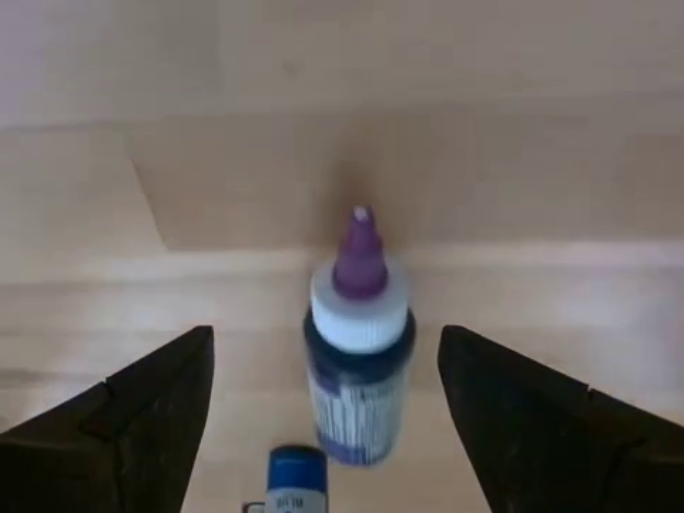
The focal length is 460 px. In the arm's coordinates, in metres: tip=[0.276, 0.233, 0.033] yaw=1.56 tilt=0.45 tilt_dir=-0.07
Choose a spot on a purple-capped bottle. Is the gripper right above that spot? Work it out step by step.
Purple-capped bottle: at (374, 291)
Where the gripper would land: (312, 215)
Offset right in the image ≈ 0.016 m
Offset up in the image ≈ -0.004 m
Image right, in the arm's axes = (cos(yaw), sin(yaw)) = (cos(1.56), sin(1.56)) = (0.011, 1.000)
Image up, in the arm's axes = (-sin(yaw), cos(yaw)) = (-1.000, 0.011)
Move = offset right × image right + offset up × image up = 0.016 × (0.011, 1.000) + (-0.004) × (-1.000, 0.011) = (0.004, 0.016) m
Goal = tip + move = (0.276, 0.233) + (0.004, 0.016) = (0.280, 0.249) m
Distance to move = √(0.004² + 0.016²) = 0.016 m
Lined up (within 0.02 m)? 0.016 < 0.02, so yes
